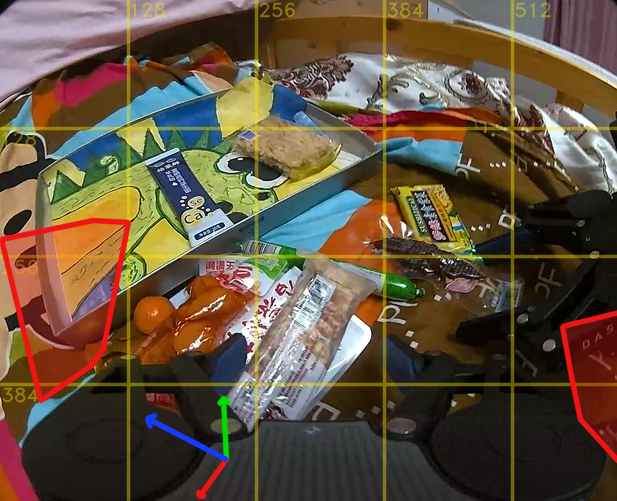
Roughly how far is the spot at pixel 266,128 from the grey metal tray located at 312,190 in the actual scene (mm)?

131 millimetres

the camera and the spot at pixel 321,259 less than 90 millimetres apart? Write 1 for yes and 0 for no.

0

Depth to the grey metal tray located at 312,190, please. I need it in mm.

262 millimetres

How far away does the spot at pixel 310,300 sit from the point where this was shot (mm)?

166 millimetres

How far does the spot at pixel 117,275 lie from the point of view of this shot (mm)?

224 millimetres

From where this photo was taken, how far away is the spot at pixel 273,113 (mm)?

383 millimetres

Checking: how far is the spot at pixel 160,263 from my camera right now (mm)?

235 millimetres

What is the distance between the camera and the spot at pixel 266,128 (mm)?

336 millimetres

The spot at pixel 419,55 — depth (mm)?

389 millimetres

